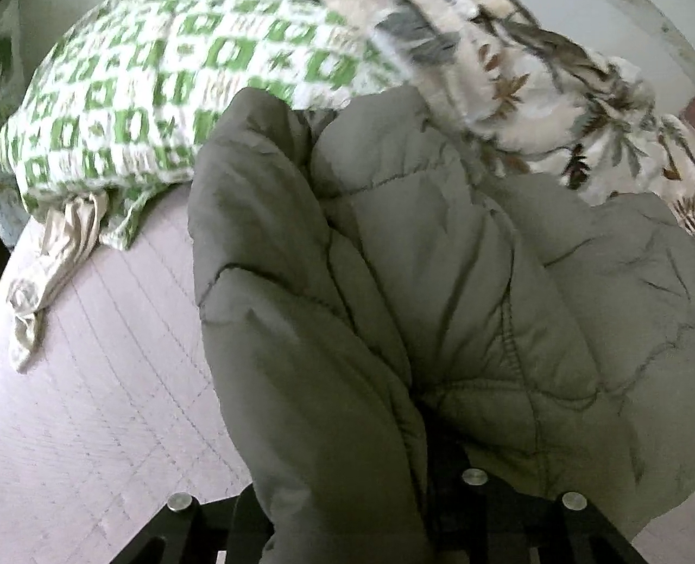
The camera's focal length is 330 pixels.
1. Quick one: depth of the large olive-grey quilted puffer jacket seen at (482, 309) in millimetres?
109
2. Which is nearer to us in this shot, the spot at pixel (603, 435) or the spot at pixel (380, 132)?
spot at pixel (603, 435)
